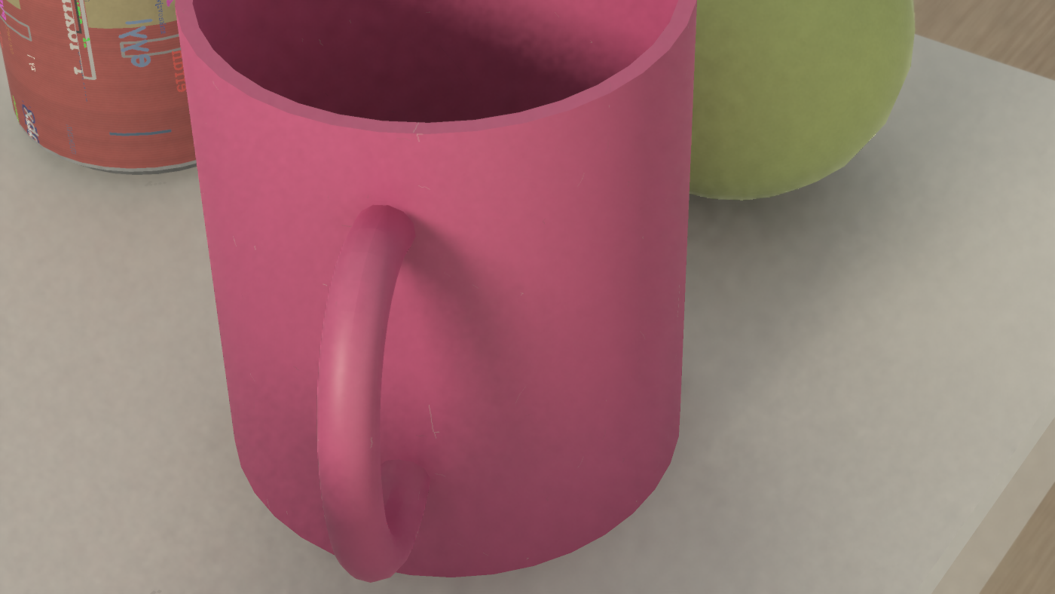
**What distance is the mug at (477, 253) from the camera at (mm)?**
approximately 373mm

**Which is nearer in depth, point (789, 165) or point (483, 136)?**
point (483, 136)

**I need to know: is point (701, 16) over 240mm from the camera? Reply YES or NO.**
YES

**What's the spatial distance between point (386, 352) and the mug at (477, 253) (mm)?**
approximately 27mm

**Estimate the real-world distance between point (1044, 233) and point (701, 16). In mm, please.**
approximately 96mm

